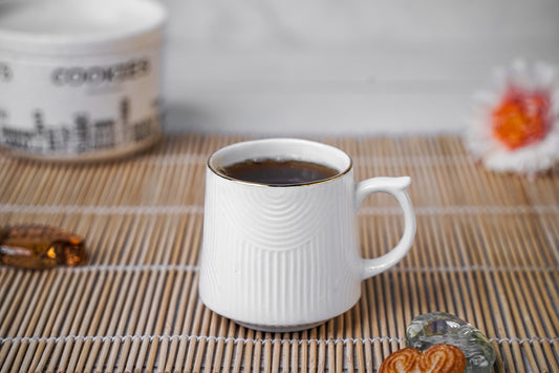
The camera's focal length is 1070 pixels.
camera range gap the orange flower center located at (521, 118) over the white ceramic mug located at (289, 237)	0.23 m
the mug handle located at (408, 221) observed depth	0.57 m
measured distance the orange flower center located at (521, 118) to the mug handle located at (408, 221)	0.24 m
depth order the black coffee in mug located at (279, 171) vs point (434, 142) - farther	point (434, 142)
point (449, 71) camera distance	1.03 m
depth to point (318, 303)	0.55 m
